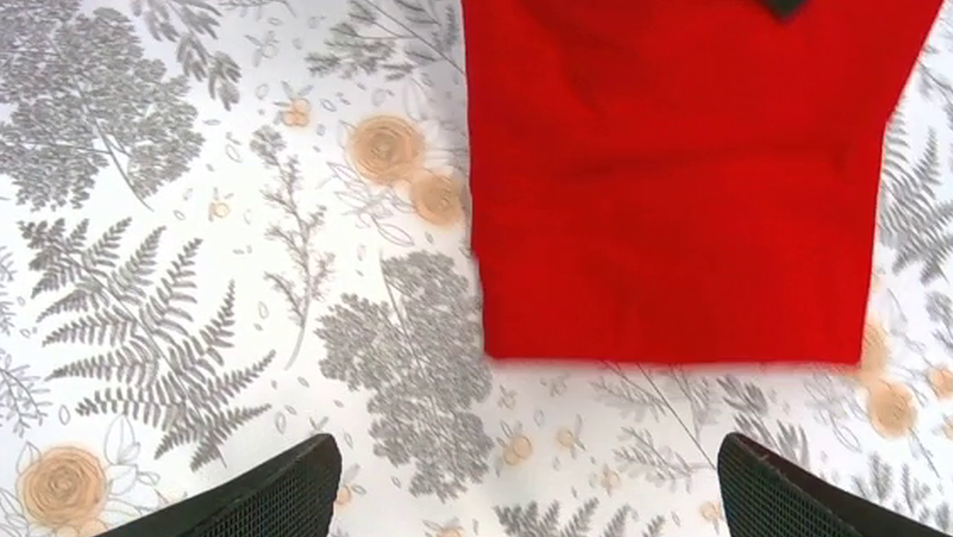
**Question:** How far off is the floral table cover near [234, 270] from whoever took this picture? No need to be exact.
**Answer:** 35 cm

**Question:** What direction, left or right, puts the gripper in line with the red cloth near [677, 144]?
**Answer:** right

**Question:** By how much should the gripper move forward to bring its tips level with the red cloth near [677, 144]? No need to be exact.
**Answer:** 19 cm

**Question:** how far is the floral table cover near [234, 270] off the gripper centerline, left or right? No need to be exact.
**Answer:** 16 cm to the left

